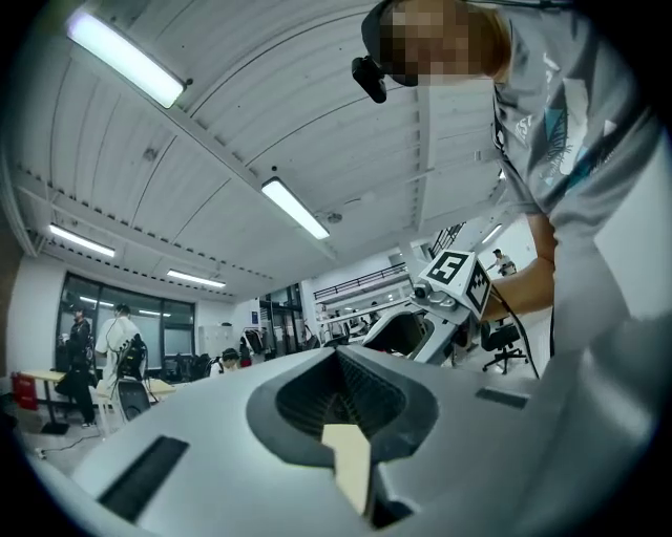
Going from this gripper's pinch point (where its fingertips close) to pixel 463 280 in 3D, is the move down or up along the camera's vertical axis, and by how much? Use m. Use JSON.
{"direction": "up", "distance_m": 0.040}

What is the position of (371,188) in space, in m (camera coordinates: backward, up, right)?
(-2.141, 1.202, 0.524)

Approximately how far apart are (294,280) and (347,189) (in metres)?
2.836

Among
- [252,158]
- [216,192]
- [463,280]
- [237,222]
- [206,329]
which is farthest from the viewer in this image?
[206,329]

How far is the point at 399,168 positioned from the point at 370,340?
2.367 meters

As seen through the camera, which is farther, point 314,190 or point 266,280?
point 266,280

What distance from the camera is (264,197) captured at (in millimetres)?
1599

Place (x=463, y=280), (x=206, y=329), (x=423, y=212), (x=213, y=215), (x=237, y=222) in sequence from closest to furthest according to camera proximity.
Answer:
(x=463, y=280) → (x=213, y=215) → (x=237, y=222) → (x=423, y=212) → (x=206, y=329)

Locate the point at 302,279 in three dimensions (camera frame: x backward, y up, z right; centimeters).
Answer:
(-409.0, -25.6, -85.5)

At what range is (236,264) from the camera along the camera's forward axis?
313.2cm

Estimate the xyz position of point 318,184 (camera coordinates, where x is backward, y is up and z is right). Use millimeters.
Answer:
(-1881, 1107, -216)

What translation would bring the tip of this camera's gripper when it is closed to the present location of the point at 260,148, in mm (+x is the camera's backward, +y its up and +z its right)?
(-1156, 1274, -754)

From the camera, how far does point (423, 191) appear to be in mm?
2106

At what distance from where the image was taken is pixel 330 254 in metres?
3.374

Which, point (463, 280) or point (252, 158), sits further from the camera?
point (252, 158)

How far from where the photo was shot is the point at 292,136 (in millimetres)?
1253

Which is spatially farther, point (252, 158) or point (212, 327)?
point (212, 327)

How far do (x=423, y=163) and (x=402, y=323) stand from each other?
231.1 centimetres

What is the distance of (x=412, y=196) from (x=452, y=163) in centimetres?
85.6

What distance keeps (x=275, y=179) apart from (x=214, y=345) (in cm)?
440.7

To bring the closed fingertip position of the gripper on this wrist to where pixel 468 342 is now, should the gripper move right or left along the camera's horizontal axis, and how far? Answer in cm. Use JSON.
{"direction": "right", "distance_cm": 17.3}

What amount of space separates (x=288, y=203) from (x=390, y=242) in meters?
2.540

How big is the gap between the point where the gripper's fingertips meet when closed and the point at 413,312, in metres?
0.159

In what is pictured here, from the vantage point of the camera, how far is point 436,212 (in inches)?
118.58

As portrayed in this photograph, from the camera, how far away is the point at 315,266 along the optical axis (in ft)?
13.137

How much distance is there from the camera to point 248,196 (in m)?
1.756

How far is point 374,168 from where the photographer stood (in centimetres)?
181.5
